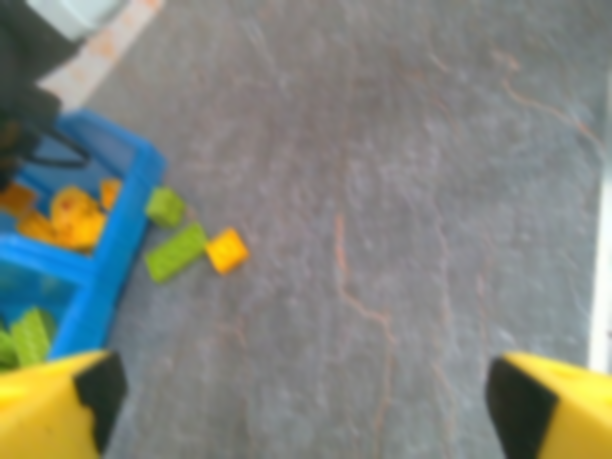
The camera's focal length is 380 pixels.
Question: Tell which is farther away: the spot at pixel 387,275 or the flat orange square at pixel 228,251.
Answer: flat orange square at pixel 228,251

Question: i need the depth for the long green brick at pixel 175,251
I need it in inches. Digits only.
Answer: 14.6

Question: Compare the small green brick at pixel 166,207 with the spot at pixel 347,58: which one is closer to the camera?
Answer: small green brick at pixel 166,207

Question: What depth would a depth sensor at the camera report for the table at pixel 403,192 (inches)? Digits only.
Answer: 13.1

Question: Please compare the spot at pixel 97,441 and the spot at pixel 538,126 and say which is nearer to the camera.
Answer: spot at pixel 97,441

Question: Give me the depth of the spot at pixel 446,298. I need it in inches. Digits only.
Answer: 10.9

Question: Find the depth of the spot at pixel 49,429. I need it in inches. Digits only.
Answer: 2.7

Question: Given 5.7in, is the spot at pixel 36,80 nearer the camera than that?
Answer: No

